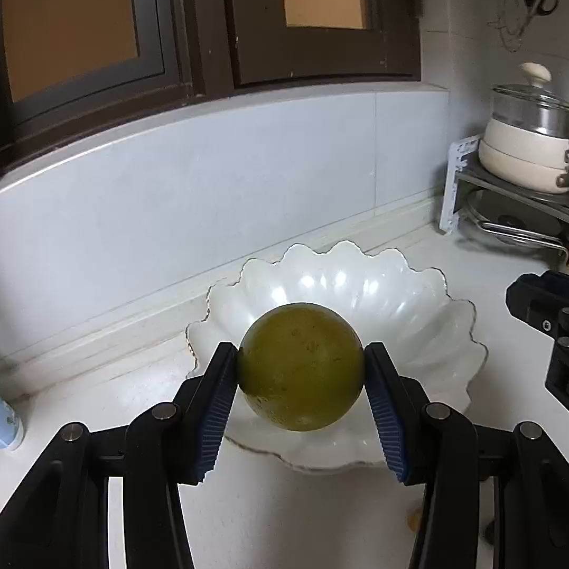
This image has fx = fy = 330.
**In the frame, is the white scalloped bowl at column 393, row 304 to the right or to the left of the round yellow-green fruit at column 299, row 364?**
Right.

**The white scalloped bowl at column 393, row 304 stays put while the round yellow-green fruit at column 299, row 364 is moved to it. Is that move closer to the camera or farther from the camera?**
Farther.

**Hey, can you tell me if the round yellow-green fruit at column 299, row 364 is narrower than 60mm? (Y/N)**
Y.

